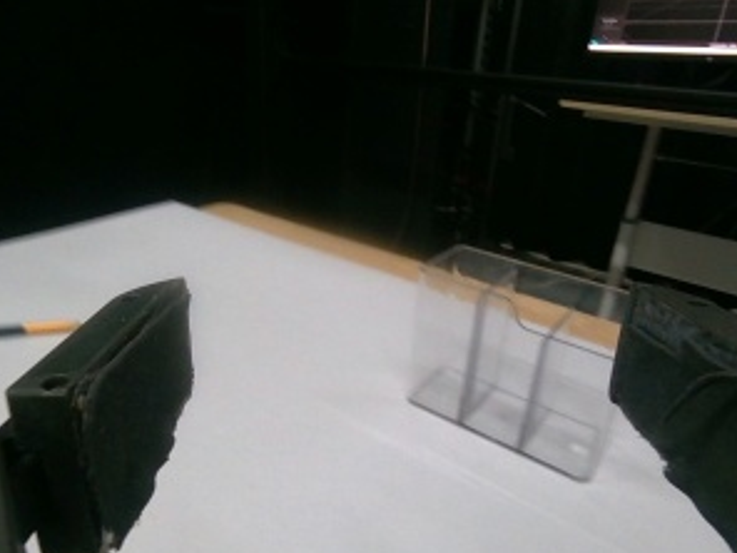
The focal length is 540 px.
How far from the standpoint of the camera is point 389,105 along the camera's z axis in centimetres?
154.6

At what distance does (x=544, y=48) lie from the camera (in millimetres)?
1949

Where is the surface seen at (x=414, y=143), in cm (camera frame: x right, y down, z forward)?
(13.6, -39.5, 162.2)

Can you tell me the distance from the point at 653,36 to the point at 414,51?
2.025 feet

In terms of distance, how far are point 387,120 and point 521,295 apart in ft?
4.25

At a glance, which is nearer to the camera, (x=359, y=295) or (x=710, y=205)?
(x=359, y=295)

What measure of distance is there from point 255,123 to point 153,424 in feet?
5.45

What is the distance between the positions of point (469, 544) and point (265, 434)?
0.458 ft

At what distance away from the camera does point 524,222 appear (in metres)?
2.33

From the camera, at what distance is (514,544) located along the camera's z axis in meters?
0.28

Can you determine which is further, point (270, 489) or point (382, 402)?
point (382, 402)

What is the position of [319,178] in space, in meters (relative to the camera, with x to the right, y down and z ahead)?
(-0.150, -0.302, 1.666)

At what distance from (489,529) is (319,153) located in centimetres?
145.3

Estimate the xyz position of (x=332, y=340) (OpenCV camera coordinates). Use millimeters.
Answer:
(-31, 53, 454)

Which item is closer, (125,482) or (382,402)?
(125,482)

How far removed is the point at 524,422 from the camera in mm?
331

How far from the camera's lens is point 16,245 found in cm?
59.3

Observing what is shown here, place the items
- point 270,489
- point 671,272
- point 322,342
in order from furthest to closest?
point 671,272 → point 322,342 → point 270,489

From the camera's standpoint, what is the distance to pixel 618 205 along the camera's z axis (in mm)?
2083

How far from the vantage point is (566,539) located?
0.28 m

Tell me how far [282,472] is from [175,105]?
1370mm

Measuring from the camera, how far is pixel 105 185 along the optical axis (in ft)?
4.45

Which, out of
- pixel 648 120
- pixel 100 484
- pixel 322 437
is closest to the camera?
pixel 100 484
